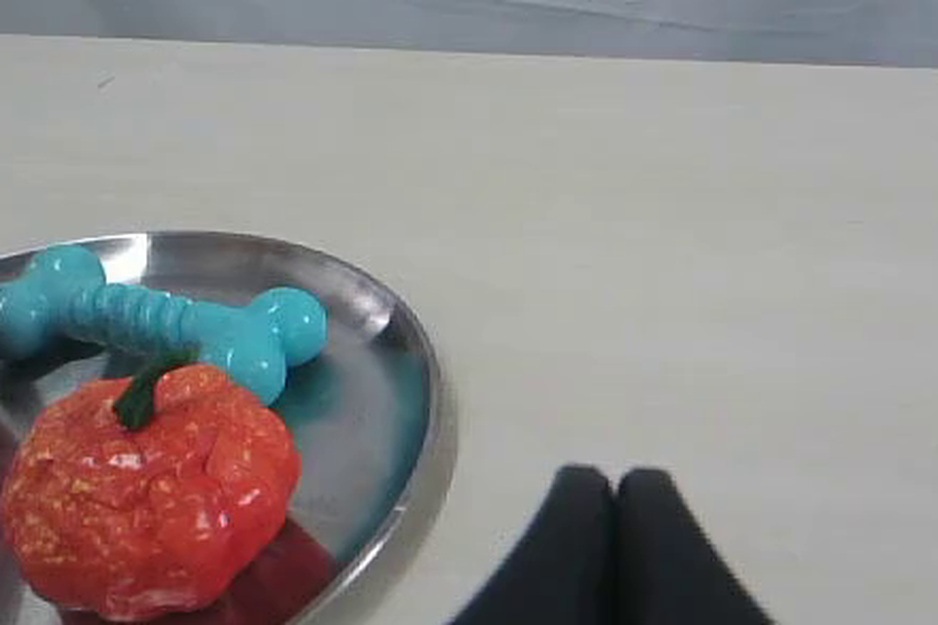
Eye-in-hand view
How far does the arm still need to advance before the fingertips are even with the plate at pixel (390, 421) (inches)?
9.6in
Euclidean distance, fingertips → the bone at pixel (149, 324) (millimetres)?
330mm
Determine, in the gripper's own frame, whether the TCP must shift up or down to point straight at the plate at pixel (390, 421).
down
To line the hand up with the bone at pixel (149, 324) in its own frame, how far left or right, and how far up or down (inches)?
6.5in to the left and 3.2in down
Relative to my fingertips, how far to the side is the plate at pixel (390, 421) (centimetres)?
7.2cm to the left
